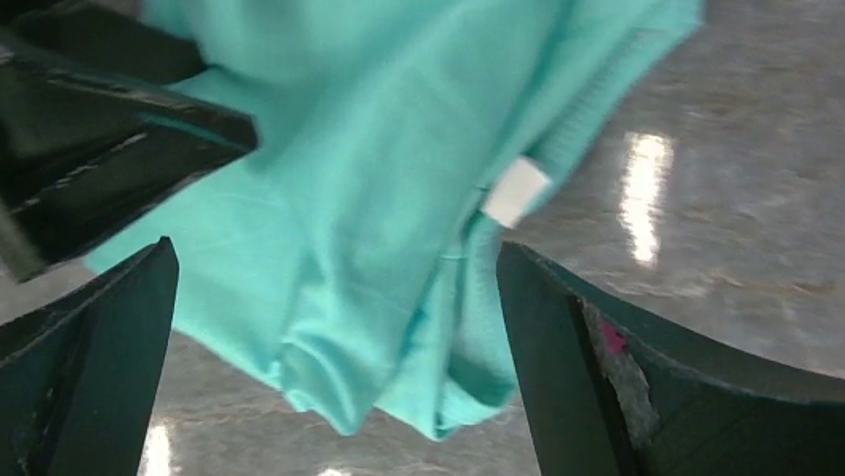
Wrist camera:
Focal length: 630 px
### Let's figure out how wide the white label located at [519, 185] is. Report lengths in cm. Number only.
1.6

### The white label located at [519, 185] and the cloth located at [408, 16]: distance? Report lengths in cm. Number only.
7.5

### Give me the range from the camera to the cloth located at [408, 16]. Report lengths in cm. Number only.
22.4

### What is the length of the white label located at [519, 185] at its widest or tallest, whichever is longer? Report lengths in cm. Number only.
2.6

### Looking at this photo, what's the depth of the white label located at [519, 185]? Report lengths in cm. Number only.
23.5

